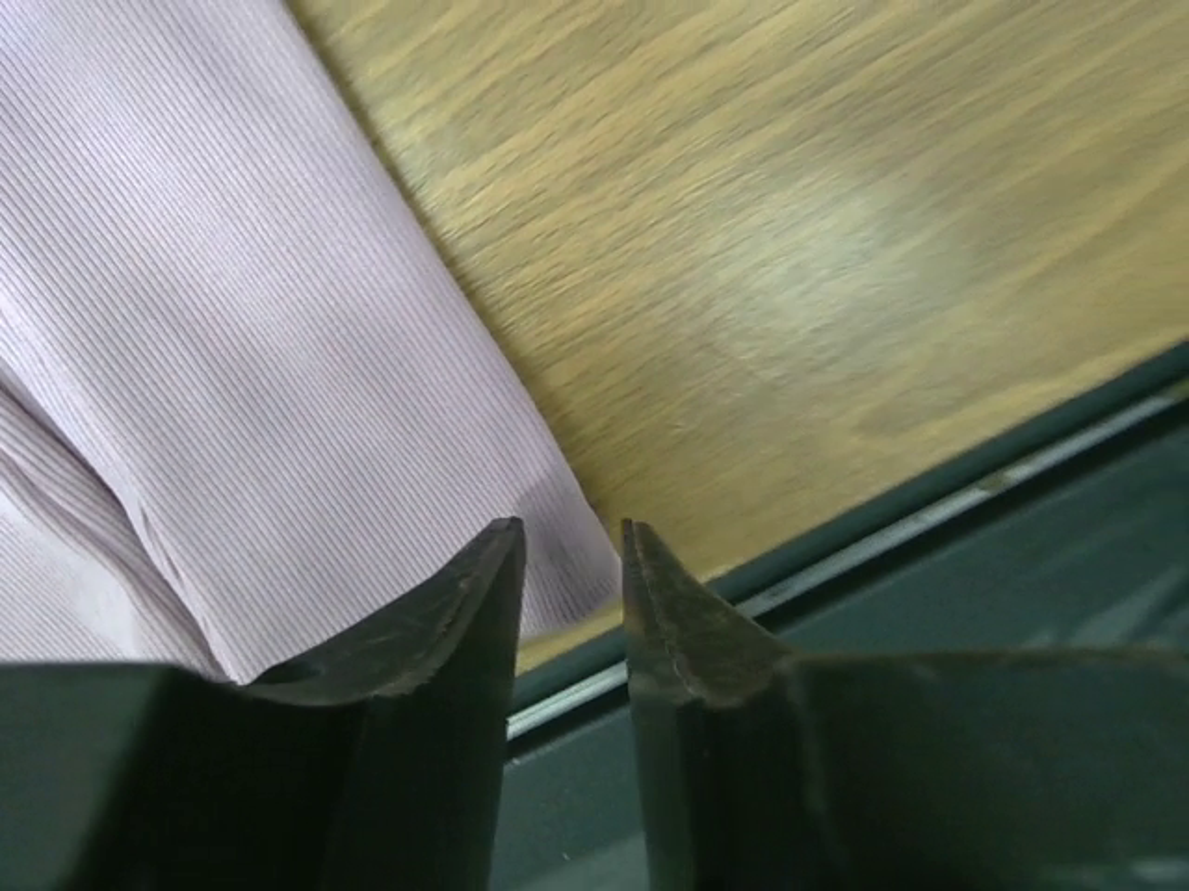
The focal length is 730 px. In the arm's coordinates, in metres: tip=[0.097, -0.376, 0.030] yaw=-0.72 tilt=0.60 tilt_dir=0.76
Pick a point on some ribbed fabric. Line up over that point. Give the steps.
Ribbed fabric: pixel (266, 416)
Going straight down, the gripper lands at: (569, 509)
Offset right in the image ≈ -0.064 m
Offset up in the image ≈ 0.023 m
Image right, in the arm's axes = (cos(yaw), sin(yaw)) = (cos(-0.72), sin(-0.72)) = (0.752, -0.659)
Image up, in the arm's axes = (-sin(yaw), cos(yaw)) = (0.659, 0.752)
Move = offset right × image right + offset up × image up = -0.064 × (0.752, -0.659) + 0.023 × (0.659, 0.752) = (-0.033, 0.059) m
Target = tip + move = (0.097, -0.376) + (-0.033, 0.059) = (0.064, -0.317) m
Distance to move = √((-0.033)² + 0.059²) = 0.068 m
Lined up before the move (within 0.02 m)? 0.068 ≥ 0.02, so no
